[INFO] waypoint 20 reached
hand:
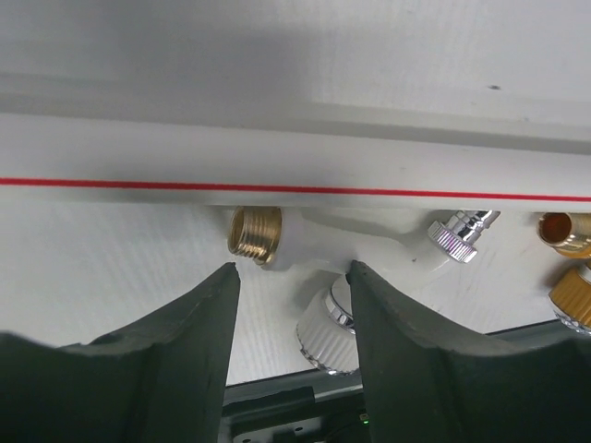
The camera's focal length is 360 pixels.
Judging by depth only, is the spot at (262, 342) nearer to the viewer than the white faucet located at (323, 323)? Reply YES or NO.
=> NO
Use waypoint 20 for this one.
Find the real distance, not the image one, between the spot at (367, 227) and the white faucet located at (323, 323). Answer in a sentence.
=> The Euclidean distance from the spot at (367, 227) to the white faucet located at (323, 323) measures 0.048 m.
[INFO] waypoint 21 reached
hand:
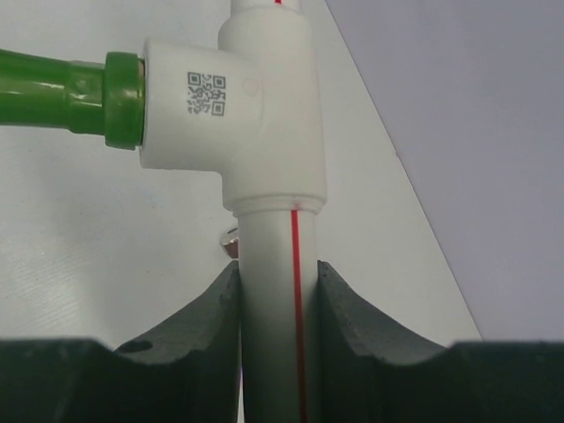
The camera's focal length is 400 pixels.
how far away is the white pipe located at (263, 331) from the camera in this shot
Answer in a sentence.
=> The white pipe located at (263, 331) appears at a camera distance of 0.114 m.
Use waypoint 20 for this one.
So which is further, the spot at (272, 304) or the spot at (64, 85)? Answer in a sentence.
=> In terms of distance to the camera, between the spot at (272, 304) and the spot at (64, 85) the larger belongs to the spot at (272, 304).
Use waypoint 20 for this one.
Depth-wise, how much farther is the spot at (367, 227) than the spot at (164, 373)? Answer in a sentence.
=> The spot at (367, 227) is farther from the camera than the spot at (164, 373) by 0.099 m.
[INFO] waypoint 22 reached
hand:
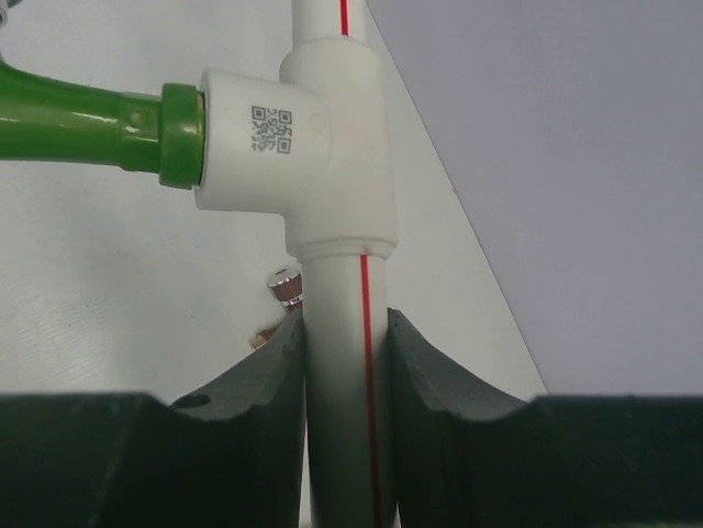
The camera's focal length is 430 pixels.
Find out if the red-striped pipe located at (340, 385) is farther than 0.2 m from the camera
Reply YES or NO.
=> NO
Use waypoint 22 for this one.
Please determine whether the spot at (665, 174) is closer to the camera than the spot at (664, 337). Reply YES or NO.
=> YES
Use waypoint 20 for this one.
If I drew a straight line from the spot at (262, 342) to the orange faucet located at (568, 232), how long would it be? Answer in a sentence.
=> From the spot at (262, 342) to the orange faucet located at (568, 232) it is 0.167 m.
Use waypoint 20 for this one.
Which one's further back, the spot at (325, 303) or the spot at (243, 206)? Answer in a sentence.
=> Checking the spot at (325, 303) against the spot at (243, 206), the farther from the camera turns out to be the spot at (325, 303).
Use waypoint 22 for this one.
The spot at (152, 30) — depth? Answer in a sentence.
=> The range from the camera to the spot at (152, 30) is 0.486 m.
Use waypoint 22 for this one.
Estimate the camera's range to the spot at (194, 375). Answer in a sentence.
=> The estimated depth of the spot at (194, 375) from the camera is 0.453 m.
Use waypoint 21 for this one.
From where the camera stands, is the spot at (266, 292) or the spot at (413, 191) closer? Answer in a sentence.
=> Between the spot at (266, 292) and the spot at (413, 191), the one that comes first in depth is the spot at (266, 292).
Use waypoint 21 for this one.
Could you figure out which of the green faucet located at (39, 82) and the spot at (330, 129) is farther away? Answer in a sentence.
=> Out of the green faucet located at (39, 82) and the spot at (330, 129), the one further from the camera is the spot at (330, 129).
